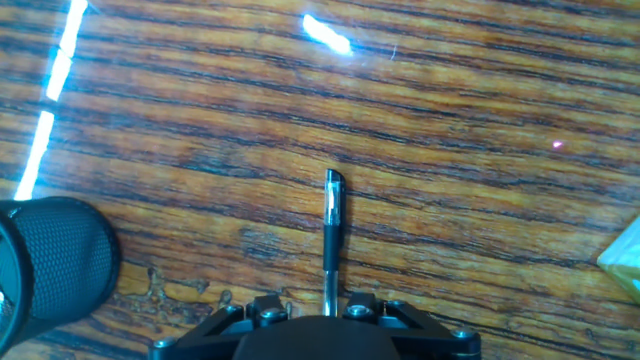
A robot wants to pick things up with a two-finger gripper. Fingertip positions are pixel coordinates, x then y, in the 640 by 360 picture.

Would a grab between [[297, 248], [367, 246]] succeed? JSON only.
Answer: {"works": true}

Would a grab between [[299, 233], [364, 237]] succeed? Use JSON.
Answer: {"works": true}

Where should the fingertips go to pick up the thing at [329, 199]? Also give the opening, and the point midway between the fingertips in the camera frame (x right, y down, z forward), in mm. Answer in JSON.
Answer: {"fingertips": [[306, 240], [356, 241]], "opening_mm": 33, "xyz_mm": [6, 42, 294]}

